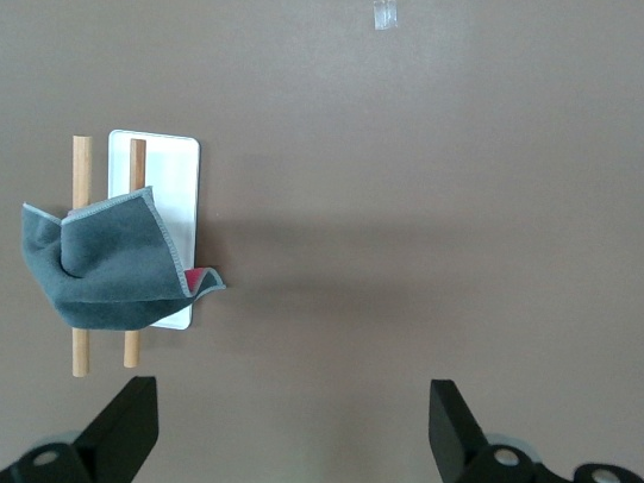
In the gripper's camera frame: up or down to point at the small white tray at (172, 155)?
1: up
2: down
1
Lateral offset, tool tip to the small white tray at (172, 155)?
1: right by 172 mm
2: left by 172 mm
2
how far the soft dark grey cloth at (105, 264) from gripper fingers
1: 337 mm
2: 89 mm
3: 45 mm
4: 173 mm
1
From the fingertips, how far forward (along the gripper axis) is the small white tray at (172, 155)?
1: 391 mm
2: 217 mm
1
